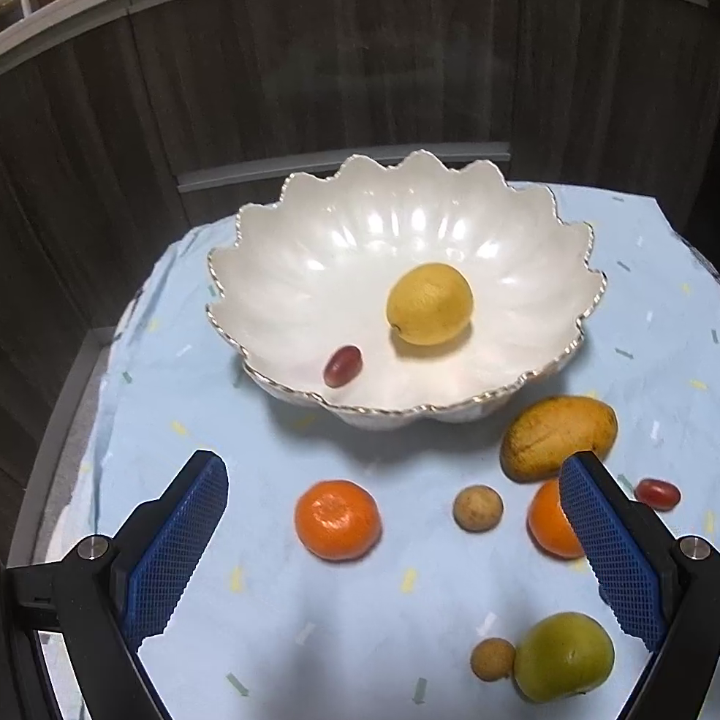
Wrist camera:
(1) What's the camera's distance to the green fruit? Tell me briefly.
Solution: Somewhere near 14.9 cm.
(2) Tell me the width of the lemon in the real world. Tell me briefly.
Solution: roughly 5.9 cm
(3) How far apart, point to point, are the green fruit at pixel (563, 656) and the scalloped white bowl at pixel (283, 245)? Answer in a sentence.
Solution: They're about 35.4 cm apart.
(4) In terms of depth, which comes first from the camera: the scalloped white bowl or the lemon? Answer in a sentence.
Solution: The lemon is closest.
